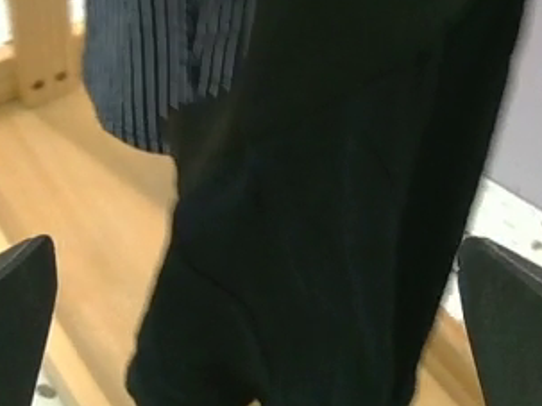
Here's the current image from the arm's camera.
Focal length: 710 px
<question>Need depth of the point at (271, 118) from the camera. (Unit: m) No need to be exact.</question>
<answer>around 0.18 m</answer>
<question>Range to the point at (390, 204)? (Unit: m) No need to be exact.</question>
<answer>around 0.19 m</answer>
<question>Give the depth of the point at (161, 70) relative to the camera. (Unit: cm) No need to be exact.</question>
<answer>around 36 cm</answer>
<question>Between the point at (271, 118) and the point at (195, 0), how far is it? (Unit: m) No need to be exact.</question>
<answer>around 0.18 m</answer>
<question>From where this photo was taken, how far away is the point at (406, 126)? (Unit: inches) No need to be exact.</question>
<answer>around 7 in</answer>
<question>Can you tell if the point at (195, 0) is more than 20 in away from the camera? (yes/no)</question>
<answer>no</answer>
